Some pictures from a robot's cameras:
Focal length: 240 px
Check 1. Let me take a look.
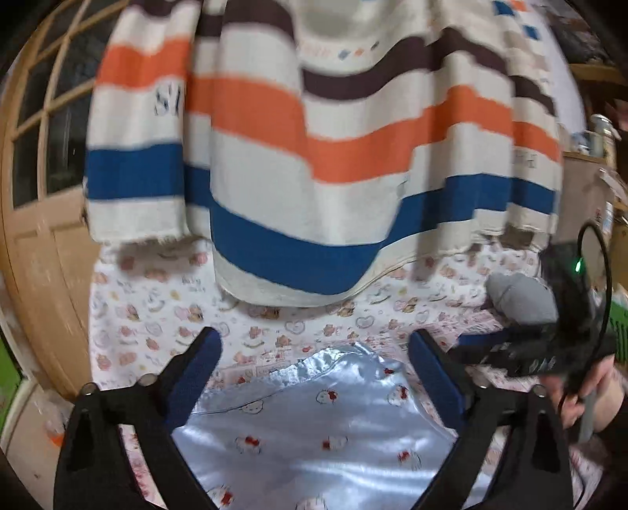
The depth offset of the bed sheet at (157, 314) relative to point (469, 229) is 50 millimetres.
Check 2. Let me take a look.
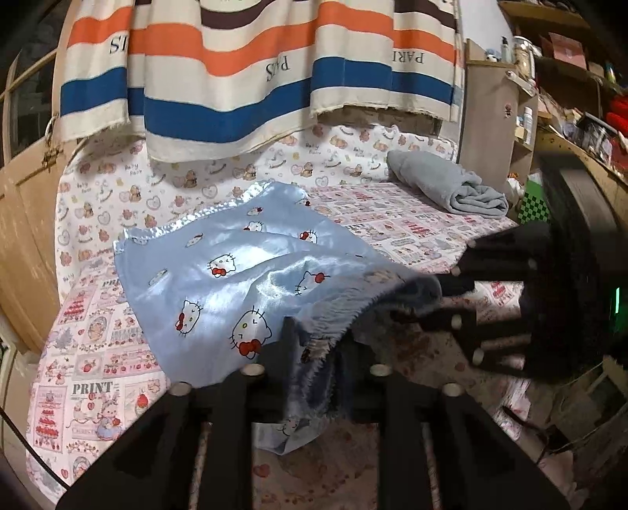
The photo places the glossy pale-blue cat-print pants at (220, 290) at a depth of 195 millimetres.
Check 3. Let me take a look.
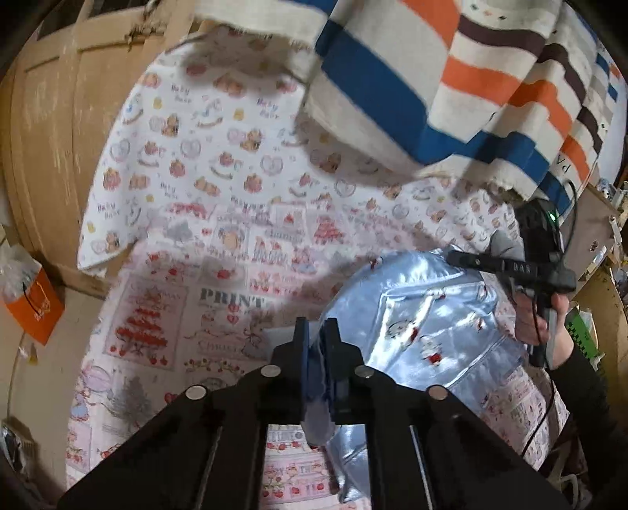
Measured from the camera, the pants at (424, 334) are 202 millimetres away.
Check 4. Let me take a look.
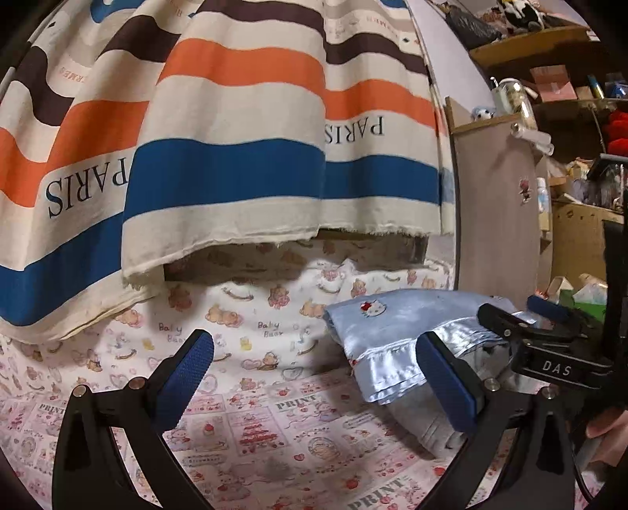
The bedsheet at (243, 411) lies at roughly 239 millimetres from the camera.
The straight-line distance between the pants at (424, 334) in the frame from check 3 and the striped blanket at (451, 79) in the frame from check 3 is 332 millimetres.
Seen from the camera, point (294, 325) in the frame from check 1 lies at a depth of 395 millimetres.
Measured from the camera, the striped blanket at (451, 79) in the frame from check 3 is 218 millimetres away.
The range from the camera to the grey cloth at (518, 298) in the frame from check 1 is 370 millimetres.
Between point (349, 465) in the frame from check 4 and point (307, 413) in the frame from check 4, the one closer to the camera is point (349, 465) in the frame from check 4.
